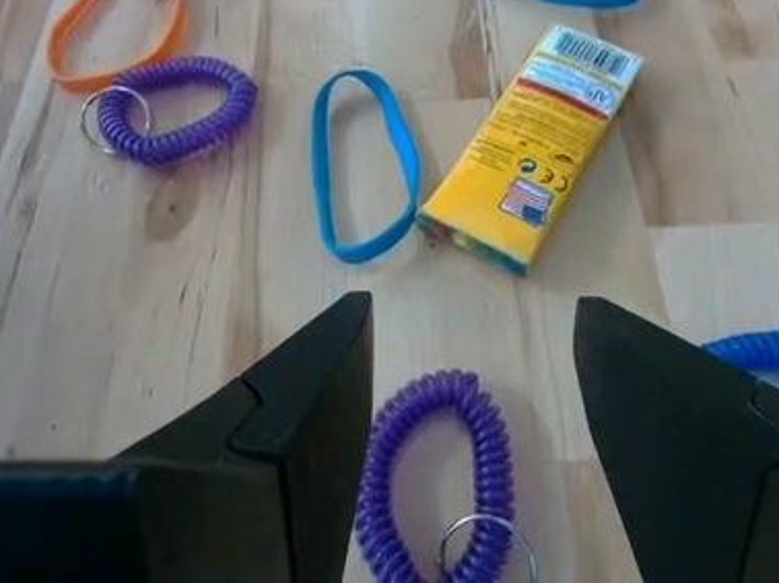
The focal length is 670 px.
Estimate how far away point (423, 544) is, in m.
0.169
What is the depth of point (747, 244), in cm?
20.8
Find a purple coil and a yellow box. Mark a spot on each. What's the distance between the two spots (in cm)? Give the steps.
Purple coil: pixel (439, 458), depth: about 17.9 cm
Yellow box: pixel (532, 147), depth: about 21.3 cm
Offset in the image plane: about 9.3 cm
Depth offset = 21.3 - 17.9 = 3.4 cm
Total distance = sqrt(offset in the image plane^2 + depth offset^2) = sqrt(9.3^2 + 3.4^2) = 9.9 cm
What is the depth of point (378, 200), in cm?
22.1
